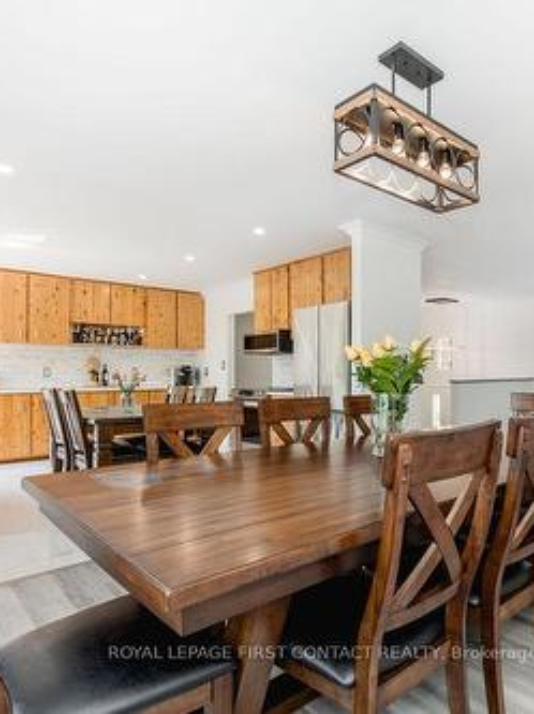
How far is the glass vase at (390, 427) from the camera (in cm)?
220.7
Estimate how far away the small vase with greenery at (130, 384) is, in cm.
482.8
